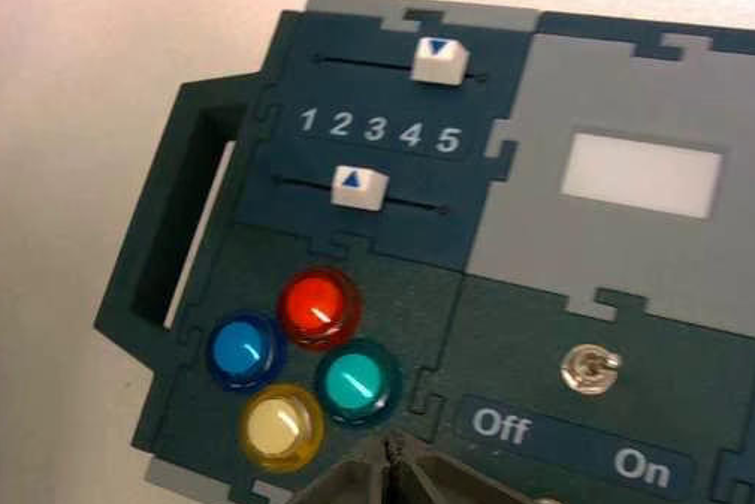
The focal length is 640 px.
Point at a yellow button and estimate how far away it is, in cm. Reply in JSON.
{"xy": [281, 428], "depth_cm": 23.2}
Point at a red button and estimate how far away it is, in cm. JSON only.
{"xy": [319, 305], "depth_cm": 23.7}
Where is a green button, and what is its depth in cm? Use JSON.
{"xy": [358, 380], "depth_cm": 22.7}
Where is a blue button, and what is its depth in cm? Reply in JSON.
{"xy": [245, 352], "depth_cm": 24.1}
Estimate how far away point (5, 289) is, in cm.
40.0
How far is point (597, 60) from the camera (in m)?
0.235
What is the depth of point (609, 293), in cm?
21.8
